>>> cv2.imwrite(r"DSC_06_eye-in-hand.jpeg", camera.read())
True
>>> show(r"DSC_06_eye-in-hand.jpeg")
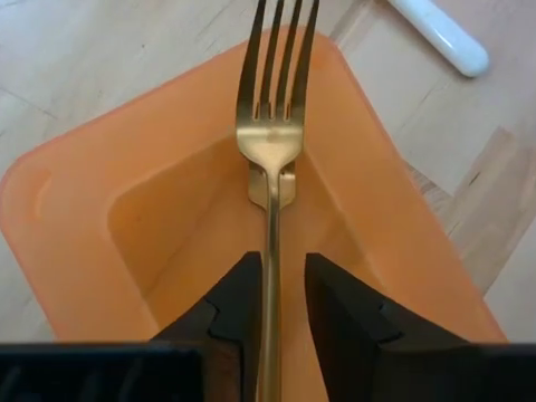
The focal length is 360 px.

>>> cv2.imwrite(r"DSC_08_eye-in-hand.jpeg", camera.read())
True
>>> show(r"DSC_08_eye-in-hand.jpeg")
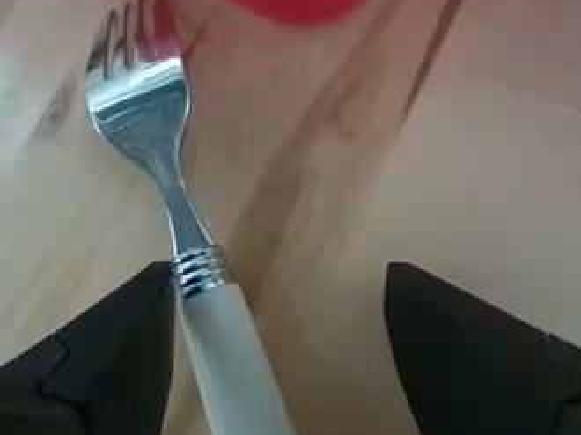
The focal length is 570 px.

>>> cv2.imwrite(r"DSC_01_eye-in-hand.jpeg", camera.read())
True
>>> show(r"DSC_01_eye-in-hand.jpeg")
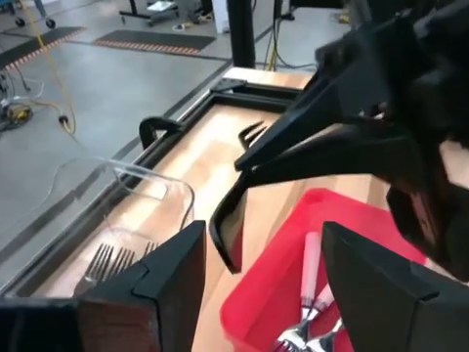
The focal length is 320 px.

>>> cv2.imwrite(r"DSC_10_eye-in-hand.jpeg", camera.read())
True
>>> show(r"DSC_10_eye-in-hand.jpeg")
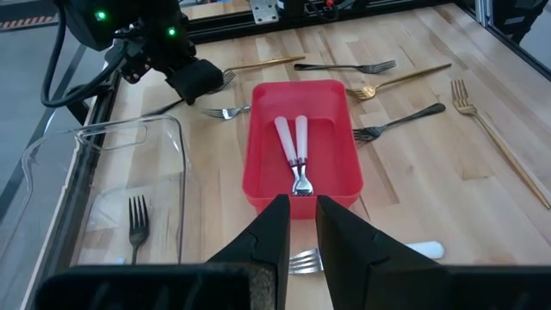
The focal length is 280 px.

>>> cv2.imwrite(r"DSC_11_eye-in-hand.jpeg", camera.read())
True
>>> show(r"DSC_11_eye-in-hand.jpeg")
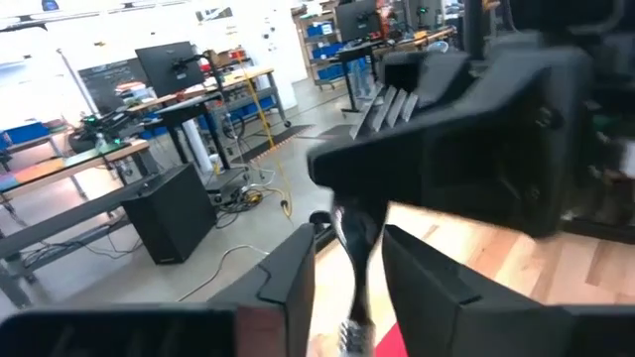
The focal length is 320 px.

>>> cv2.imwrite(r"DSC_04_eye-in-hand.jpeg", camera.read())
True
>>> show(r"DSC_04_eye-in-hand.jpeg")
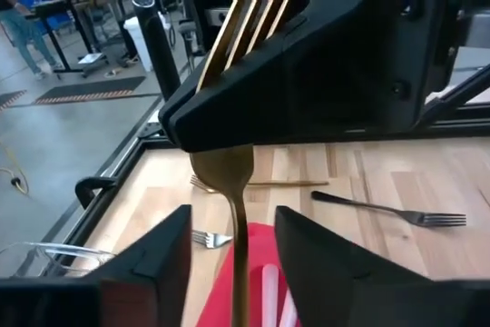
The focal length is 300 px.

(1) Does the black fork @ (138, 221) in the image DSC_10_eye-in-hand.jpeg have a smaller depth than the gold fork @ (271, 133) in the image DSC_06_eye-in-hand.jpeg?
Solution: no
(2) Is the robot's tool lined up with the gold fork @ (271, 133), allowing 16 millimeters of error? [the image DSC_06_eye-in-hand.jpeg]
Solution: no
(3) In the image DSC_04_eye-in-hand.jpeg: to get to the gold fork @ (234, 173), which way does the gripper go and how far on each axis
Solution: left 0 millimeters / up 17 millimeters / forward 3 millimeters
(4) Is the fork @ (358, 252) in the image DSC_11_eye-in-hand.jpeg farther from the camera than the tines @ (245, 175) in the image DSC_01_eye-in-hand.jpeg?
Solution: no
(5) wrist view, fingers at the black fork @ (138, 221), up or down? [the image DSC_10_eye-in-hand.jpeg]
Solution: down
